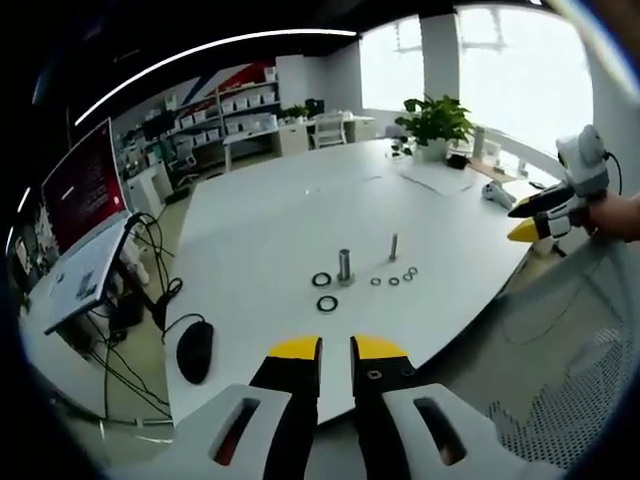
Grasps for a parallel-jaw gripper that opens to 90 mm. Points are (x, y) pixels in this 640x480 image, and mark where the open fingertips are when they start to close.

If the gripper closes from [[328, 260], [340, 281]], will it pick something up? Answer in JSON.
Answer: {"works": false, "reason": "slips"}

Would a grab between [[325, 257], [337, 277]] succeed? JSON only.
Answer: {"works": false, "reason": "slips"}

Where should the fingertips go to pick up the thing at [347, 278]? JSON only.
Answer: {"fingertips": [[333, 256], [358, 275]]}

